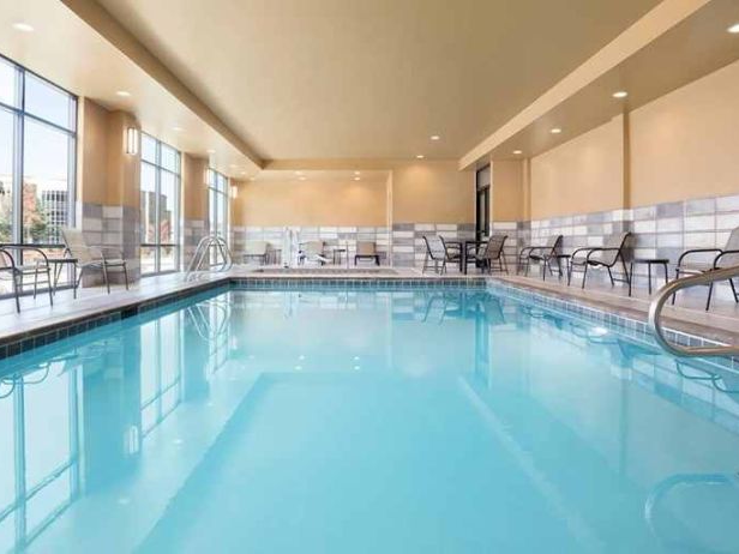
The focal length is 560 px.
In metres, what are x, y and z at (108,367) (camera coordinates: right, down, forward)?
(-1.51, 0.52, 3.19)

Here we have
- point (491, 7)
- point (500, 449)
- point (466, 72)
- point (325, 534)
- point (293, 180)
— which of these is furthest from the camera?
point (293, 180)

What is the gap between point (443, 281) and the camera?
8.53m

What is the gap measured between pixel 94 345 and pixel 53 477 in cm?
243

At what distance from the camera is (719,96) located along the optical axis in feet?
17.7

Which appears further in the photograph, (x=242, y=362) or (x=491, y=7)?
(x=491, y=7)

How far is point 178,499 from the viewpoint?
1509mm

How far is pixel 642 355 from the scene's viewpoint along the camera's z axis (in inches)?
147

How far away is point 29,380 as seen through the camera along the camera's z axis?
9.50 feet

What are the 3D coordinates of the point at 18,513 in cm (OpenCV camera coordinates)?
(-90, 61, 141)

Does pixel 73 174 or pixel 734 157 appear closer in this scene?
pixel 734 157

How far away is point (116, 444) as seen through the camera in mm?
1940

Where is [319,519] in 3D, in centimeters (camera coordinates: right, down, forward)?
(-13, 62, 143)

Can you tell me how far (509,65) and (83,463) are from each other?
5.57m

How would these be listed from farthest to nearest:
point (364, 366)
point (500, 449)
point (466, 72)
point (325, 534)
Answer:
point (466, 72) → point (364, 366) → point (500, 449) → point (325, 534)

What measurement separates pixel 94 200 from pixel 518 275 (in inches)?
261

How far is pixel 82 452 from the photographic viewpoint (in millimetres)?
1862

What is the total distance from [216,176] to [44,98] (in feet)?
22.8

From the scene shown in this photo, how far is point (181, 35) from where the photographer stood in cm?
511

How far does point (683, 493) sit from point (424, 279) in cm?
682

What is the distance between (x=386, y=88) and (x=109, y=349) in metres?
4.55

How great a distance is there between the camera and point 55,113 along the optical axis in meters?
6.24

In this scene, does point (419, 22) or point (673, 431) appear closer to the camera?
point (673, 431)
